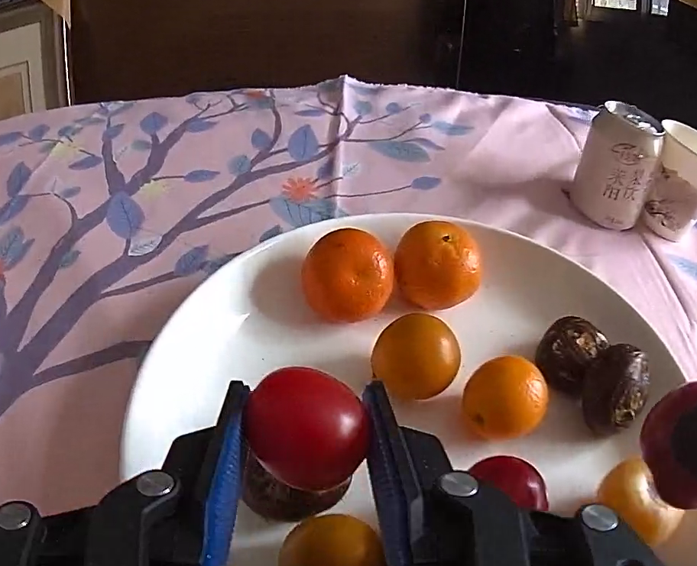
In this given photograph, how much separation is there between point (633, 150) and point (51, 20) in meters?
1.039

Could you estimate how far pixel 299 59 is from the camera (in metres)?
0.938

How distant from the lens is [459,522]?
0.239 ft

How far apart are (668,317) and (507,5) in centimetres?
84.7

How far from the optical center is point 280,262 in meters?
0.232

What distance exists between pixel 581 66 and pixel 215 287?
110.1cm

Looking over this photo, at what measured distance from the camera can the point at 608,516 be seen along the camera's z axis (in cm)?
6.7

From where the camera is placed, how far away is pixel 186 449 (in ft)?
0.294

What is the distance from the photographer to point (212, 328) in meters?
0.202

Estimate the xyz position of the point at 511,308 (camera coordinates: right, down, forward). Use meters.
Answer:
(0.091, 0.014, 0.252)

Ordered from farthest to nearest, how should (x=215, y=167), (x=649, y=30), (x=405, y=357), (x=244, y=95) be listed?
(x=649, y=30) → (x=244, y=95) → (x=215, y=167) → (x=405, y=357)

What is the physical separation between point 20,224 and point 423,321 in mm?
289

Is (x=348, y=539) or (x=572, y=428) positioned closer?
(x=348, y=539)

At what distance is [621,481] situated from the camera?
149 millimetres

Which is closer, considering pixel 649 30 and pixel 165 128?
pixel 165 128

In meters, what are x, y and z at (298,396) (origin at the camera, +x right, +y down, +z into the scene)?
(-0.011, 0.026, 0.104)

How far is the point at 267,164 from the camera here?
1.143 ft

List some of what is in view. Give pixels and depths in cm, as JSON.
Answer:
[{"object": "drink can", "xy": [617, 171], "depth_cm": 30.3}, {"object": "white oval plate", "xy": [219, 328], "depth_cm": 20.6}, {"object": "small red tomato", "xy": [306, 426], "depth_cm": 10.1}, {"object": "paper cup", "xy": [685, 190], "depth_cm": 29.6}]
